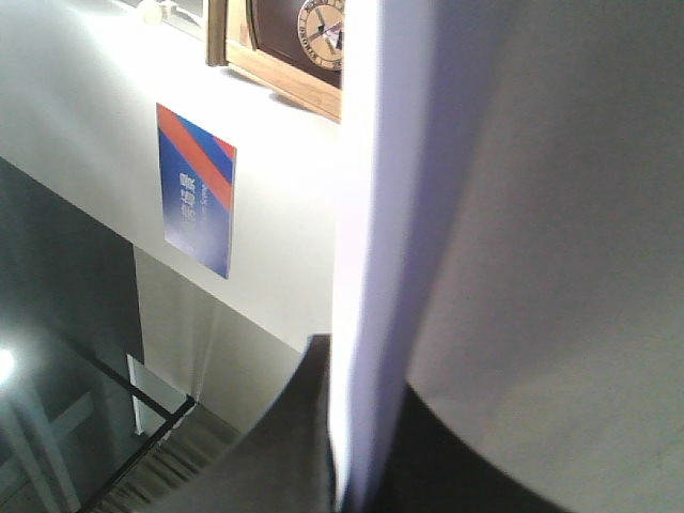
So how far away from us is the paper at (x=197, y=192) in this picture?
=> Roughly 1696 mm from the viewpoint.
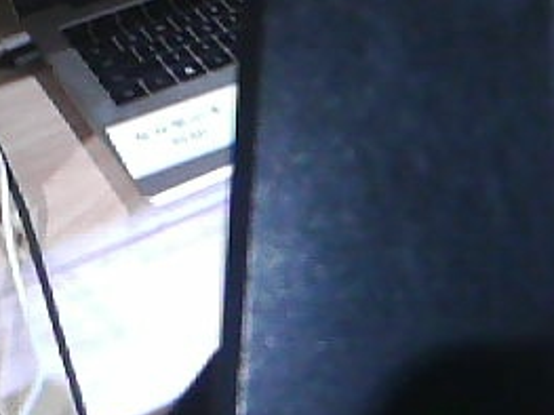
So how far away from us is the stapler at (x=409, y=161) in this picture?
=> Roughly 86 mm from the viewpoint.
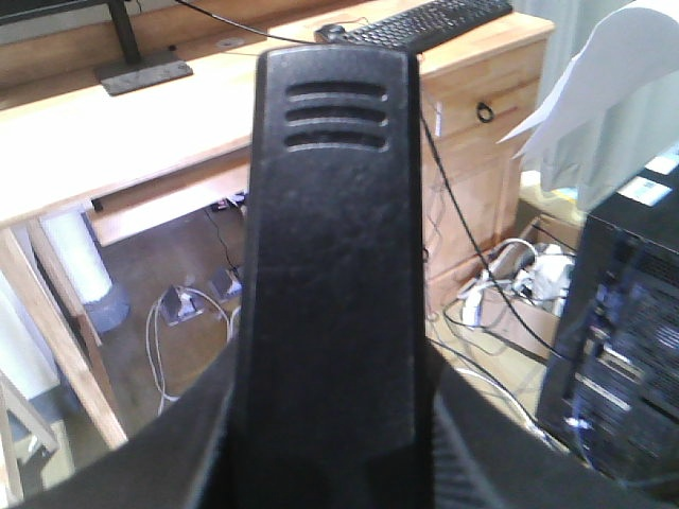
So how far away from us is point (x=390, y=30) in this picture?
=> Roughly 1133 mm from the viewpoint.
